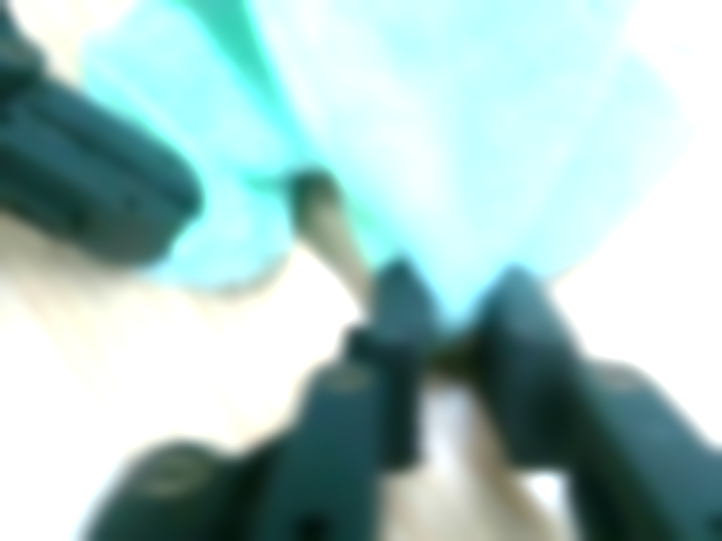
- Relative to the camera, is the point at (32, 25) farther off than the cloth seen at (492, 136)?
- yes
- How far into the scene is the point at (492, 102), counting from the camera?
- approx. 8.2 centimetres
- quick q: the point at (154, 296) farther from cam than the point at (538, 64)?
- yes
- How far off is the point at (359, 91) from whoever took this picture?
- approx. 8.9 centimetres
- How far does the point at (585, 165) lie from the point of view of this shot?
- approx. 9.6 centimetres
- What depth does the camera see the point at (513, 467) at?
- approx. 7.5 centimetres
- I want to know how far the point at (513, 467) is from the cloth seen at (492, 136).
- approx. 5.5 centimetres
